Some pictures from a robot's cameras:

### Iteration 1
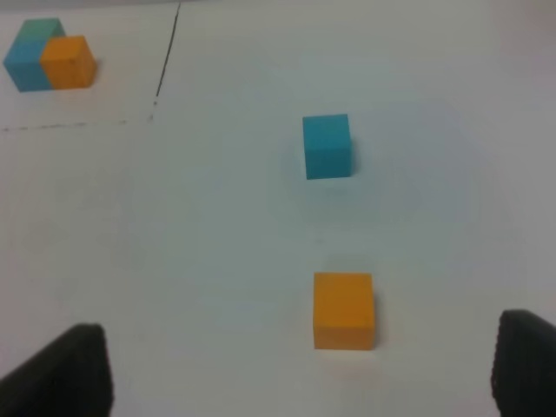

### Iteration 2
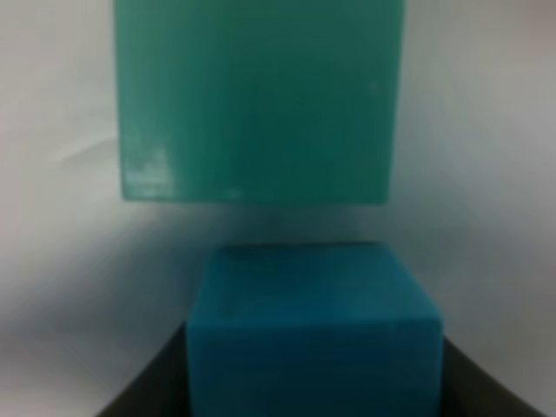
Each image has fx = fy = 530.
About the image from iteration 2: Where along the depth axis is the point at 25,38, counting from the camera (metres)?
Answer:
0.109
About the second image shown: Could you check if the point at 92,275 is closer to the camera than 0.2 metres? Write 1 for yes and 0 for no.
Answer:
1
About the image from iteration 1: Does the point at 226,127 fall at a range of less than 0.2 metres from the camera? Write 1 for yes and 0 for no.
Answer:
0
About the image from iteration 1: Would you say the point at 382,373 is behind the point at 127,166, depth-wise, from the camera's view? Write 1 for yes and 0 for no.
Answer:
0
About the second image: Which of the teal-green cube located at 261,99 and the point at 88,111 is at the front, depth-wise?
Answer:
teal-green cube located at 261,99
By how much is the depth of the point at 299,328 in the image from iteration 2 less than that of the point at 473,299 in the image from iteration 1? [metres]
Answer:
0.296
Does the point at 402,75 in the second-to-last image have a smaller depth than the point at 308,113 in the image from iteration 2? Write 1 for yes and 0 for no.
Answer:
0
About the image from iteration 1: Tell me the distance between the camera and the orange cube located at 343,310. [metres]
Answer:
0.347
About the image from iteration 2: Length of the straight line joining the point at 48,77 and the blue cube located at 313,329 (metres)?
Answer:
0.075
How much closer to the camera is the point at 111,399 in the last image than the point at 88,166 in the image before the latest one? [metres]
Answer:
0.390
